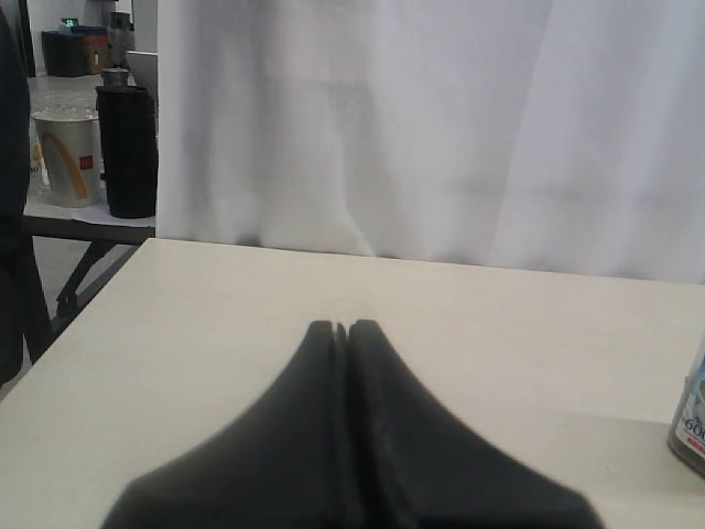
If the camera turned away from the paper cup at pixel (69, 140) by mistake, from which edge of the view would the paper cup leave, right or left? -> left
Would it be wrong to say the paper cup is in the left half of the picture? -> no
